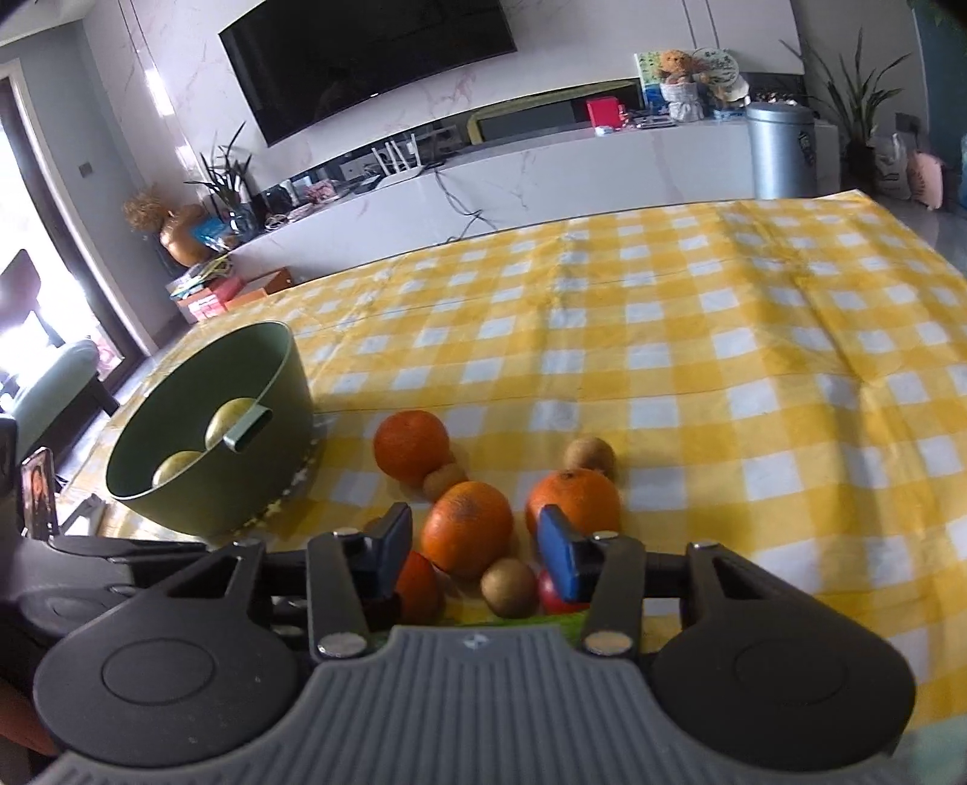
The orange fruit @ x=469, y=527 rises 4 centimeters from the table.
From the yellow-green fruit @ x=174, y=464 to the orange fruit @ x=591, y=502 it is 29 centimeters.
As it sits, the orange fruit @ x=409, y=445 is 4 centimeters tall.
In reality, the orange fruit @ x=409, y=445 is 4 centimeters wide.
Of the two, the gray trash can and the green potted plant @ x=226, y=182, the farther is the green potted plant.
